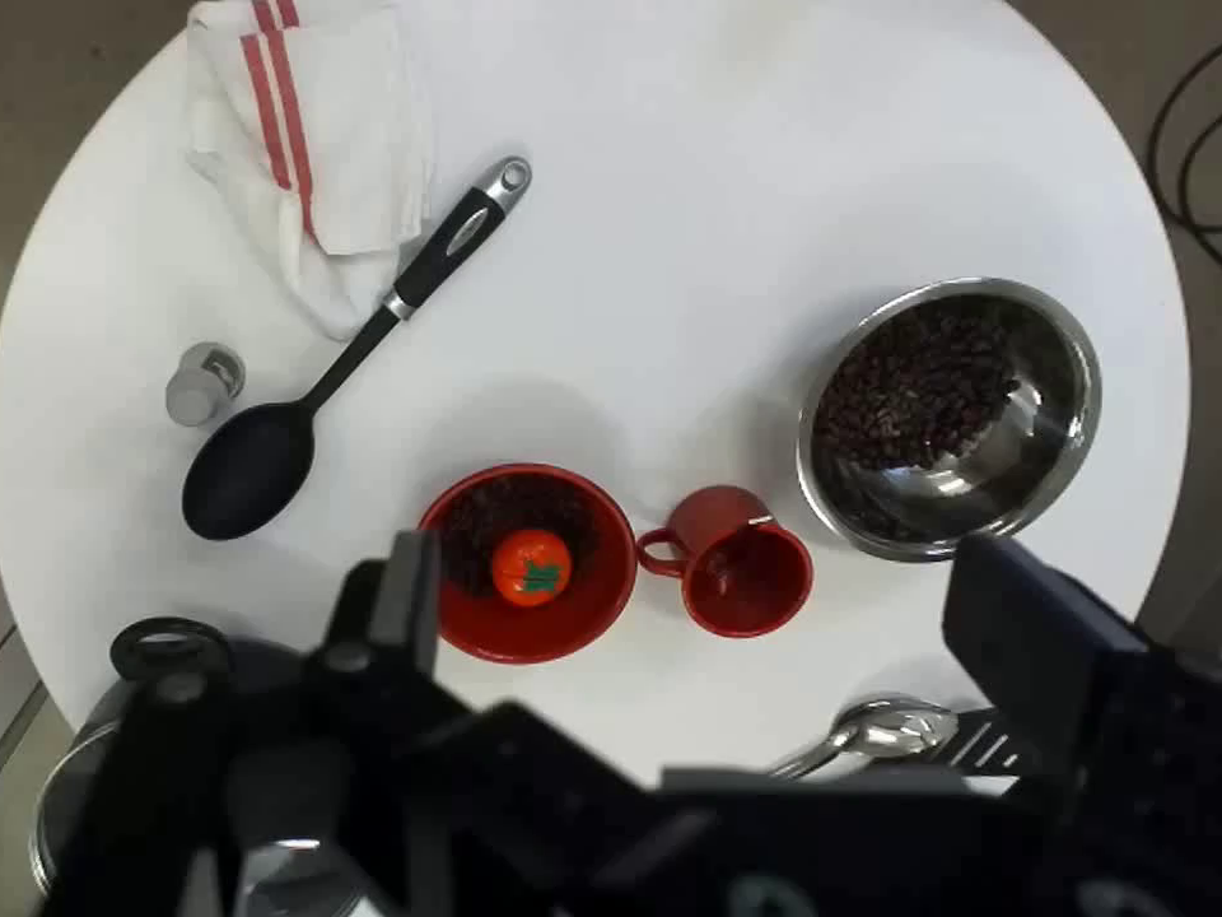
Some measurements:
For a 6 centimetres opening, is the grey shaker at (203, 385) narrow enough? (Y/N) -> Y
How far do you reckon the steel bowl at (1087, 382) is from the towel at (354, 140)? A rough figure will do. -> 51 centimetres
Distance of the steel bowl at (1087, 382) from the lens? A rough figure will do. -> 63 centimetres
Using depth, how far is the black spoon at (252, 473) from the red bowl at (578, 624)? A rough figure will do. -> 26 centimetres
